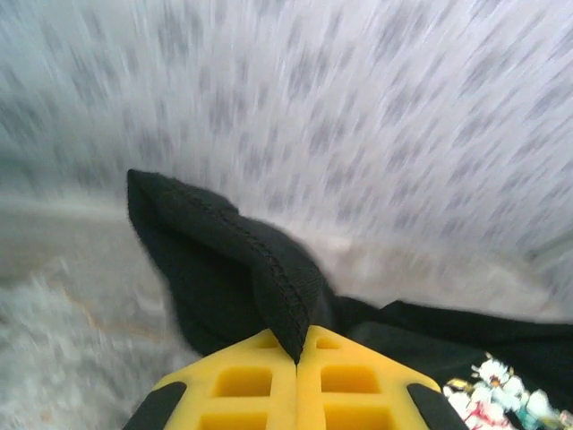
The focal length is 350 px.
Question: How much farther into the scene does the point at x=380, y=247 lie than the point at x=167, y=395?
1: 23.4 cm 2: 112.9 cm 3: 51.4 cm 4: 248.0 cm
Answer: 3

Question: Nearer to camera: the point at x=478, y=222, or the point at x=524, y=68?
1: the point at x=478, y=222 2: the point at x=524, y=68
Answer: 2

Question: Is the point at x=272, y=183 more remote from the camera than the point at x=381, y=103?
1: Yes 2: No
Answer: 1

Question: From the viewpoint of this shot, is the point at x=349, y=351 under 6 cm away?
1: No 2: Yes
Answer: 1

